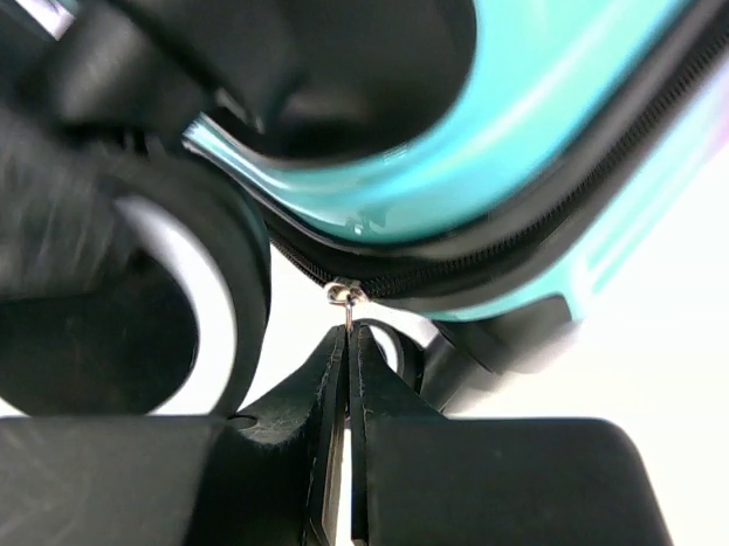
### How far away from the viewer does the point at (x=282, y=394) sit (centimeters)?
9.1

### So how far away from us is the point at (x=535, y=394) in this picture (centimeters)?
21.7

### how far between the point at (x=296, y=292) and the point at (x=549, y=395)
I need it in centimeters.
17.9

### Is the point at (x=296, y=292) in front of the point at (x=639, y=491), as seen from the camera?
no

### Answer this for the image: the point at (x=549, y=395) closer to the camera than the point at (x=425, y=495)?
no

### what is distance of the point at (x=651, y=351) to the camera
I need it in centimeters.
19.8

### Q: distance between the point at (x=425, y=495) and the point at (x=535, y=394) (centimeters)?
20.5

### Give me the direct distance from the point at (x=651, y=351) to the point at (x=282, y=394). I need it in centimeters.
17.7

